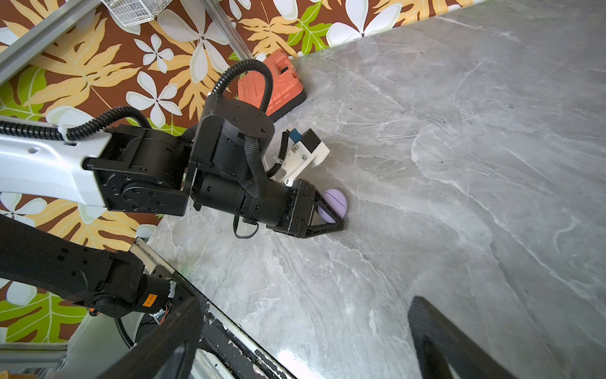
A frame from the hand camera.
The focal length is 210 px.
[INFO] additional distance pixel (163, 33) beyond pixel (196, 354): 0.294 meters
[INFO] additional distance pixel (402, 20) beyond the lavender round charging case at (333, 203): 0.216 meters
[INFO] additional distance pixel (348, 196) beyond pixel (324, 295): 0.060 meters
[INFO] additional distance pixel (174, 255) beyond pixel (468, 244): 0.276 meters
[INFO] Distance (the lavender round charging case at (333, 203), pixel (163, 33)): 0.731 meters
